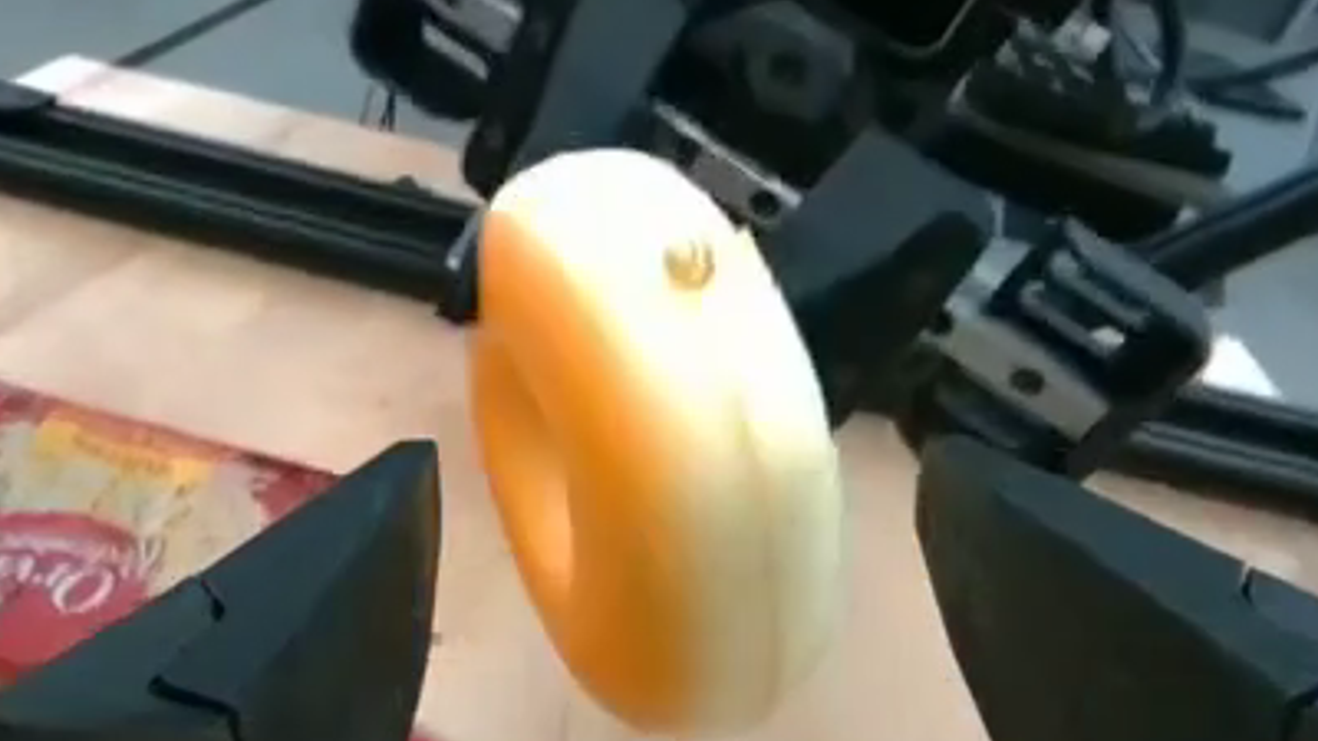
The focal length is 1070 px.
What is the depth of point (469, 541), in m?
0.366
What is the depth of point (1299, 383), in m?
2.408
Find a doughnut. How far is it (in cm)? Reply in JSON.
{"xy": [654, 439], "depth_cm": 11.4}
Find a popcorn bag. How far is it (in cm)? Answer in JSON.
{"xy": [18, 508], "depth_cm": 32.5}
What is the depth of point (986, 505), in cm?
9.1
